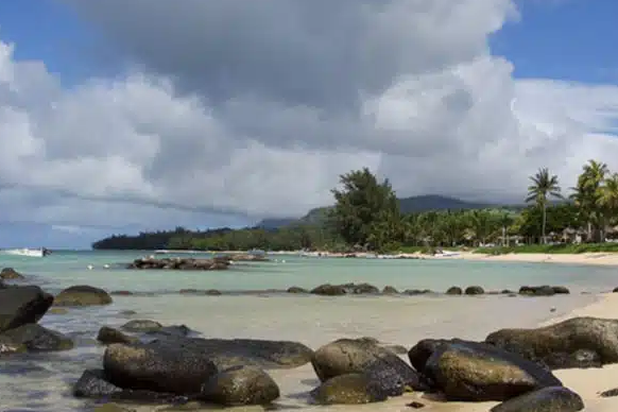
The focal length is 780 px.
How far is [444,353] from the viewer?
10.8m

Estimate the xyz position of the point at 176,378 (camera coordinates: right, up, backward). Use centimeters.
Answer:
(-189, -249, -1141)

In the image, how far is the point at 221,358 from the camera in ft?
43.1

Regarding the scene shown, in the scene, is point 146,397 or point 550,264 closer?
point 146,397

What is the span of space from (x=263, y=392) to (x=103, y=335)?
7975mm

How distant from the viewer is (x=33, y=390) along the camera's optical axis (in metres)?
11.9

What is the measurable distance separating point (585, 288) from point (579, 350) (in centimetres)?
2705

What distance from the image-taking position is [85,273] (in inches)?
2440

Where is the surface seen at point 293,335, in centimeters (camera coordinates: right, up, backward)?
(-35, -315, -1909)

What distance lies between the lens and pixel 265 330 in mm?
20110

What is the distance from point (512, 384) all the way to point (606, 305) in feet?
49.7

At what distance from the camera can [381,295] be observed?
35032 millimetres

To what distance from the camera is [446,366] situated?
1057 cm

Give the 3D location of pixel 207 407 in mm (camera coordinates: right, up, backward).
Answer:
(-1352, -2715, -10639)

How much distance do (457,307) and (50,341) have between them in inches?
596

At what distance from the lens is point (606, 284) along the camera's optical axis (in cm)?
4211

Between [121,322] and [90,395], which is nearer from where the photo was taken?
[90,395]

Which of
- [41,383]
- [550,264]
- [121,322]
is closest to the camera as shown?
[41,383]

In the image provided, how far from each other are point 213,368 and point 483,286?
32.5 metres

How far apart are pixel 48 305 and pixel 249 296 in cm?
1647

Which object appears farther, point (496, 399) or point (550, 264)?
point (550, 264)

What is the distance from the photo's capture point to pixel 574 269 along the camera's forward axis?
210ft

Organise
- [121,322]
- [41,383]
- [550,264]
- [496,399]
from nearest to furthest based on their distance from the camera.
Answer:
[496,399] → [41,383] → [121,322] → [550,264]
